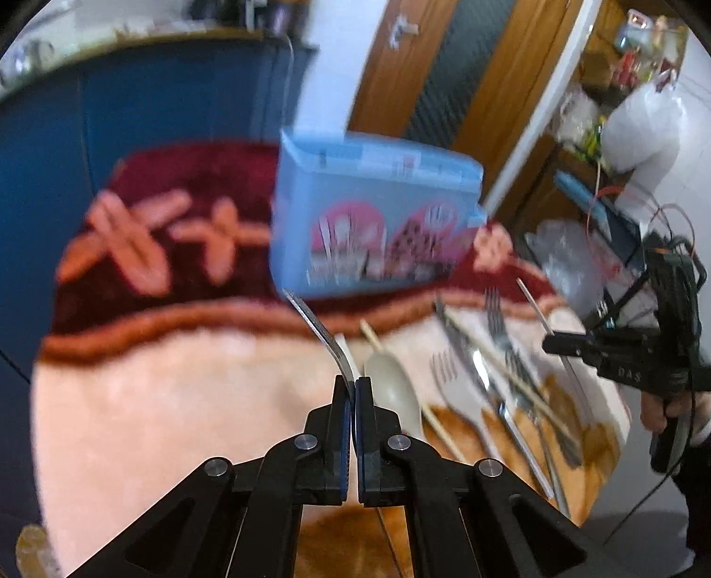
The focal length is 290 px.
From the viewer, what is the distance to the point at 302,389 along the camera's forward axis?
0.169 meters

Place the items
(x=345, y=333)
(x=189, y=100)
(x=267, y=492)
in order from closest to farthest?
(x=267, y=492), (x=345, y=333), (x=189, y=100)

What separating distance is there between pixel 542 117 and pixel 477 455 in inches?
62.79

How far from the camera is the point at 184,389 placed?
0.145 metres

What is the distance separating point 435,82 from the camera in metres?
1.098

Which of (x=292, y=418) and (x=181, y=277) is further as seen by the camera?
(x=181, y=277)

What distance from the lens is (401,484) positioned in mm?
63

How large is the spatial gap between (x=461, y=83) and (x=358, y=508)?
5.103 ft

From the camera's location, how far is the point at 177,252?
214 mm

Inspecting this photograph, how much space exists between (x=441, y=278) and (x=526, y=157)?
1.350 metres

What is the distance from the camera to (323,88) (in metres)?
1.263

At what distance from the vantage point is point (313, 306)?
217mm

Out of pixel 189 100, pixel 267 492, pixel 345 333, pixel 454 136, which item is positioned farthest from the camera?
pixel 454 136

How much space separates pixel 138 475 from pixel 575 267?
0.678m

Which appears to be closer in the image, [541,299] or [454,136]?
[541,299]

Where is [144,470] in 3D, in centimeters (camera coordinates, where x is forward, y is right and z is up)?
(10.4, -11.7, -9.7)

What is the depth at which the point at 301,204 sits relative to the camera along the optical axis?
0.168m

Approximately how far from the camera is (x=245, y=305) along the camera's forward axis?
0.199 m

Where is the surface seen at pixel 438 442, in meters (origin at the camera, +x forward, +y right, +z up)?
(0.165, 0.054, -0.099)

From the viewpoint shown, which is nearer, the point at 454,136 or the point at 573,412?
the point at 573,412

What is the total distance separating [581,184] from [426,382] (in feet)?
1.832

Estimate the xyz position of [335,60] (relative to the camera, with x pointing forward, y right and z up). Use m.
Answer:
(1.144, -0.099, 1.167)

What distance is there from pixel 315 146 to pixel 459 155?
4.676 feet
